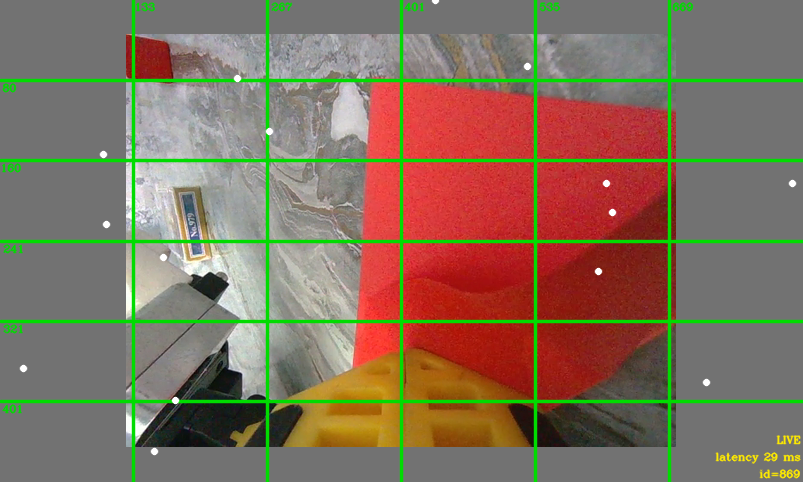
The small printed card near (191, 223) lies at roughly 264 millimetres from the camera.
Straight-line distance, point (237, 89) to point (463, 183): 148 millimetres.
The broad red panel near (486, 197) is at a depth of 67 millimetres.
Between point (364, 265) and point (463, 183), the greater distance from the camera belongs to point (364, 265).
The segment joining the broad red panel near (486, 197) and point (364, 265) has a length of 50 millimetres.
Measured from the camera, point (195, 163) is 262 millimetres away.
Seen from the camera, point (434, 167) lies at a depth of 76 millimetres.
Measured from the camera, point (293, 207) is 140 millimetres away.
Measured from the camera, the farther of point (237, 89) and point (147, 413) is point (237, 89).
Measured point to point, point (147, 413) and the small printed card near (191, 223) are 218 millimetres apart.
